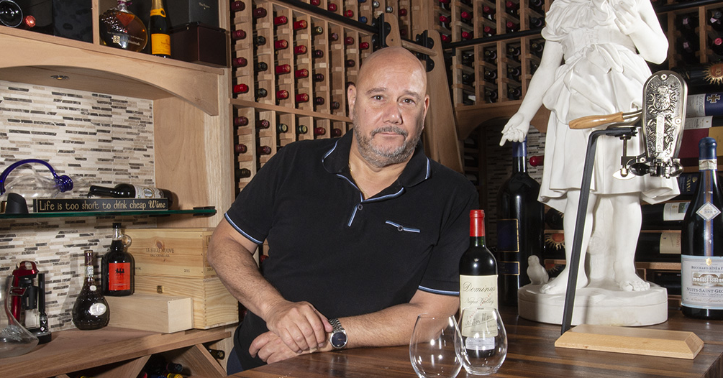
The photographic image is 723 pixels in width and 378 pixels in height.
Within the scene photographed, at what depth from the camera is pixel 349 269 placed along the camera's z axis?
162cm

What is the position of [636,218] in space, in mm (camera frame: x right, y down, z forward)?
(680, 72, 1569)

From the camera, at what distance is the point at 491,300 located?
1.19 meters

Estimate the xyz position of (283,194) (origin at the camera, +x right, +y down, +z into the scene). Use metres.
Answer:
(-0.21, 0.01, 1.70)

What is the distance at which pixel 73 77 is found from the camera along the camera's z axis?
2197 mm

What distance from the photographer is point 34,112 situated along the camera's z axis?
225 cm

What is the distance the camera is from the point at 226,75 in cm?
251

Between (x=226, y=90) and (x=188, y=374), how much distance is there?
1107 millimetres

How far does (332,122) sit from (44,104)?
1312mm

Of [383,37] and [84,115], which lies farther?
[383,37]

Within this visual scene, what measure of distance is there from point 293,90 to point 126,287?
1.11 metres

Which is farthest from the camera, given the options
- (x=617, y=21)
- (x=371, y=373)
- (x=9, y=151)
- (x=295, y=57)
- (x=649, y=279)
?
(x=295, y=57)

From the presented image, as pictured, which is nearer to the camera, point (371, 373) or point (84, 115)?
point (371, 373)

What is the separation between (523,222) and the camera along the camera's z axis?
2.05m

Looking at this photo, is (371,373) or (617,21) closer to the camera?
(371,373)

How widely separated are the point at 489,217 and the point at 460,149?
1.89ft

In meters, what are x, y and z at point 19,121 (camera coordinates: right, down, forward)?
(-1.19, -0.23, 2.21)

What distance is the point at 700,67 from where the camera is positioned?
254 cm

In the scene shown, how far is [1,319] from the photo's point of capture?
1847 mm

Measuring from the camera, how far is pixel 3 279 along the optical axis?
1864 mm

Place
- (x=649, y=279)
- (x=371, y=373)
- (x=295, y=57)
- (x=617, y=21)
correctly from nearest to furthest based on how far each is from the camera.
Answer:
(x=371, y=373)
(x=617, y=21)
(x=649, y=279)
(x=295, y=57)

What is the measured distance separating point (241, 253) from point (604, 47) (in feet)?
3.51

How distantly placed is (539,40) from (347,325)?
2.67 metres
